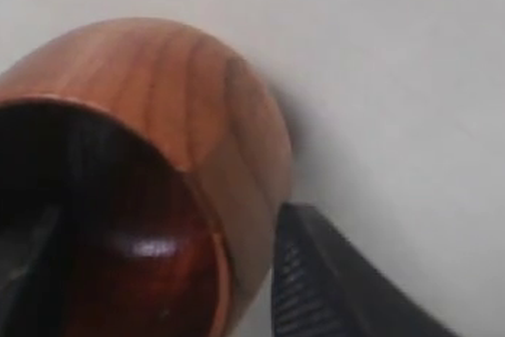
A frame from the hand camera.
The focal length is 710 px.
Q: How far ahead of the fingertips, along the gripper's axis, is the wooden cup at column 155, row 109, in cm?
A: 1.2 cm
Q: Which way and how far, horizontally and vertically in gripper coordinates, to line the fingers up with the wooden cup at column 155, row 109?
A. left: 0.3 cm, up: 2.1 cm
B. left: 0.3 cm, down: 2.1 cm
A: A
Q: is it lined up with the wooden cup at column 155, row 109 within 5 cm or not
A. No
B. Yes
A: B
